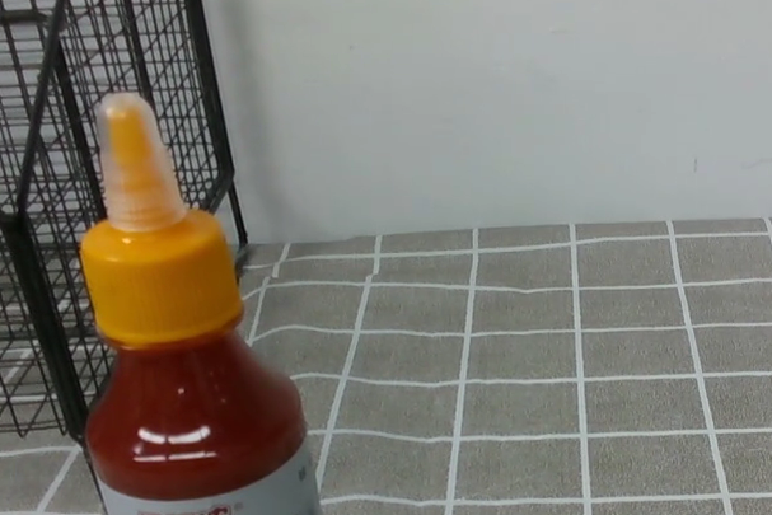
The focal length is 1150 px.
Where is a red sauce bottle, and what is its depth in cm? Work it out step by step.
Pixel: (193, 432)
Edges: (87, 451), (295, 389)
Span in pixels = sqrt((295 - 87)^2 + (451 - 389)^2) = 217 px
Real span ≈ 5.1 cm
Depth = focal length * real span / span in pixels = 1150 * 5.1 / 217 = 27.0 cm
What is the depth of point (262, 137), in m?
0.568
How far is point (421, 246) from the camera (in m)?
0.580
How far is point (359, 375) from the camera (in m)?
0.485
